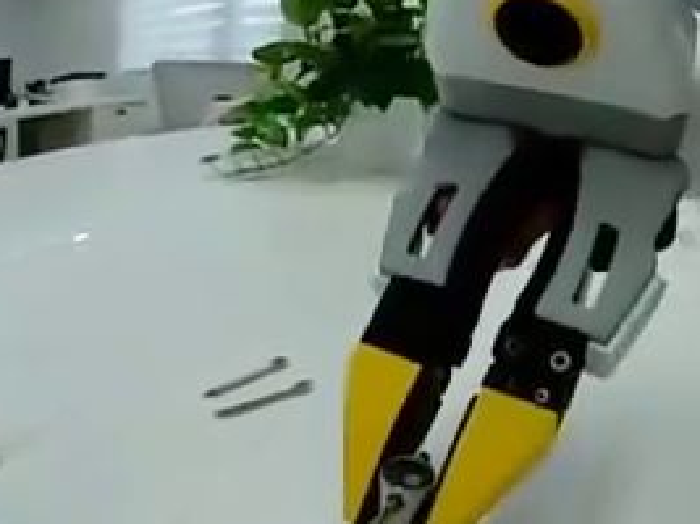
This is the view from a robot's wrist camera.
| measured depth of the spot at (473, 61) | 6 in. |
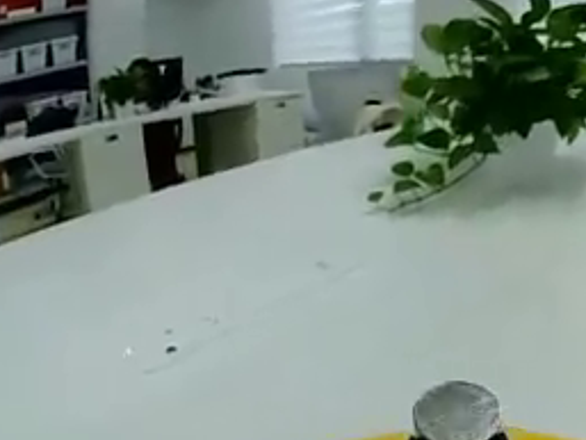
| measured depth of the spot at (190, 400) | 15 in. |
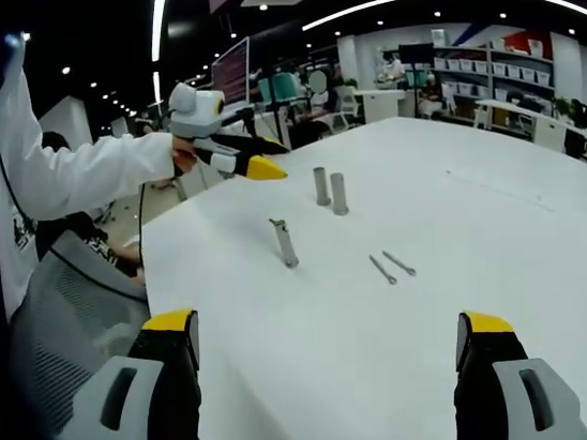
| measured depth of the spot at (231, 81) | 27 in. |
